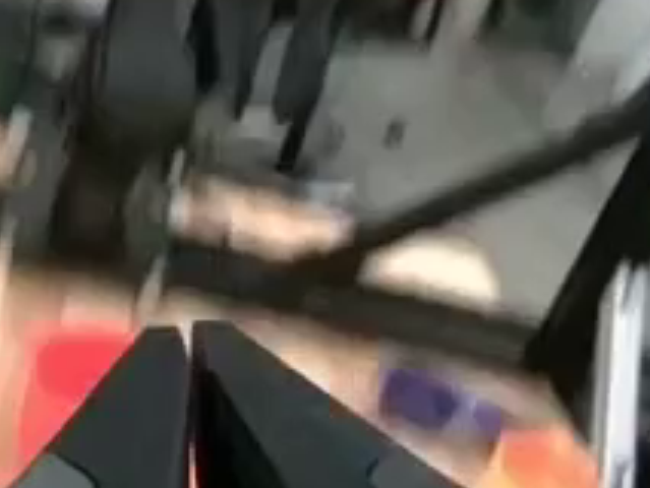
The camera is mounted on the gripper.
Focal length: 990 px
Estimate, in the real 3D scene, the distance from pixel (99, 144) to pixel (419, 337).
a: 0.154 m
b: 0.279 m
b: 0.279 m
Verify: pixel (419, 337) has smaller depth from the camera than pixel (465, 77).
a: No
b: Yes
b: Yes
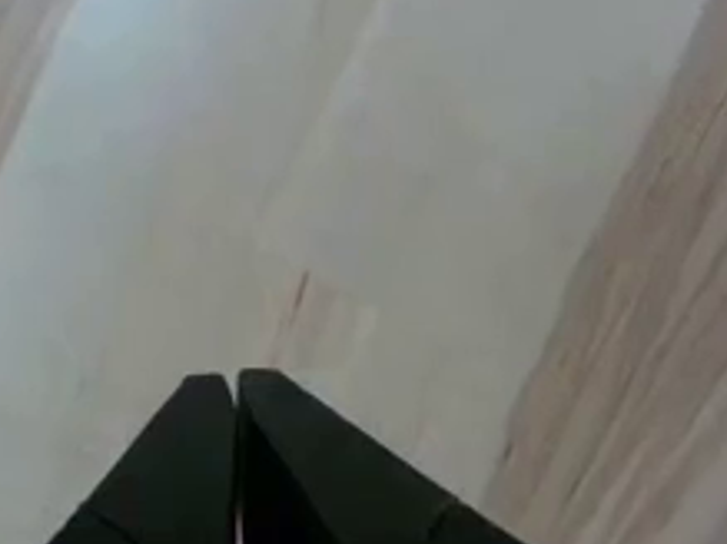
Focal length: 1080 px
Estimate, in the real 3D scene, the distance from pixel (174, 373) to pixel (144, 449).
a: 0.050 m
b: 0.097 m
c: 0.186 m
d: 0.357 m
b: 0.097 m
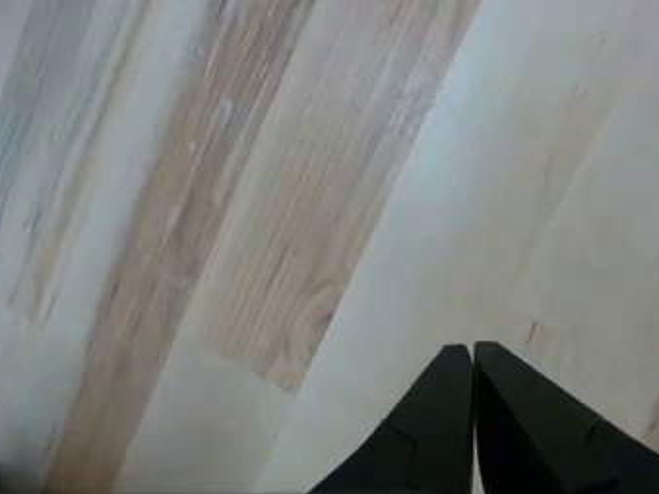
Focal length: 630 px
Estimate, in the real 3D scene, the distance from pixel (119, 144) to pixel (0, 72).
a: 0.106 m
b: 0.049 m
b: 0.049 m
